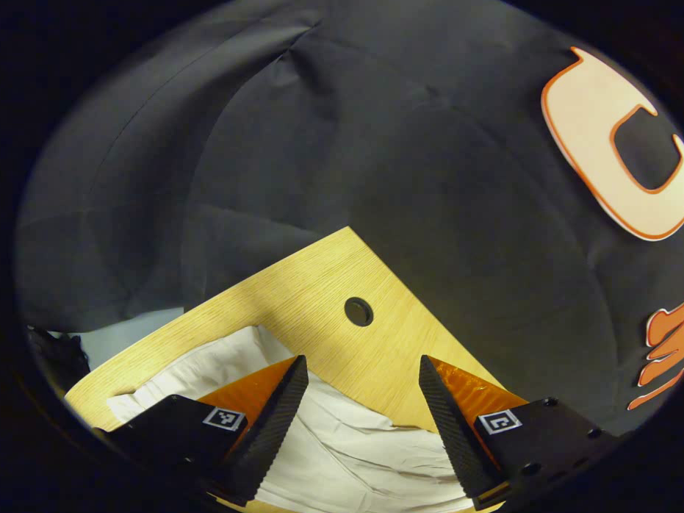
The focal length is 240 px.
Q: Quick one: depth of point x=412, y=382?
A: 318mm
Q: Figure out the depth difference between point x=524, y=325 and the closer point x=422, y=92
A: 72mm
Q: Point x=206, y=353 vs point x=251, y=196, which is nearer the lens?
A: point x=206, y=353
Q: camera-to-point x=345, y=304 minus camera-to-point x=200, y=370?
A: 170mm
